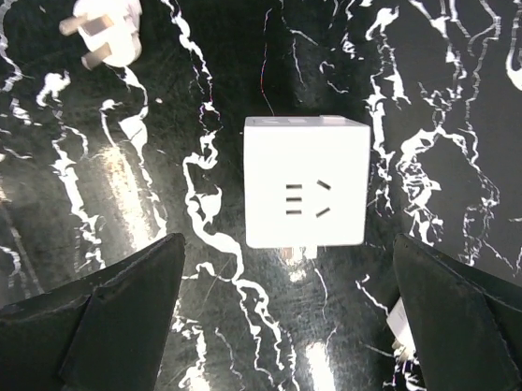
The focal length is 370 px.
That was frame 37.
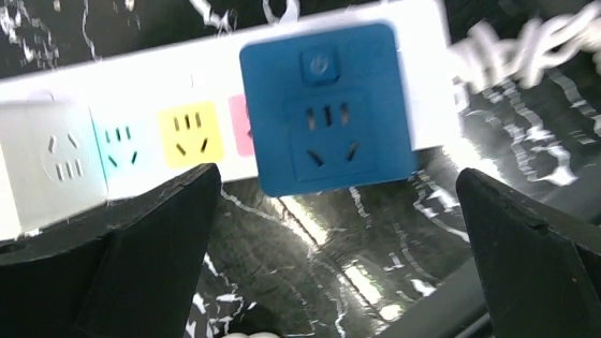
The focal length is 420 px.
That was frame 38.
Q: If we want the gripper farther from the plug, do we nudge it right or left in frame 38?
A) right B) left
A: A
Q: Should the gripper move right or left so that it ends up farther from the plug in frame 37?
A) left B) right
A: B
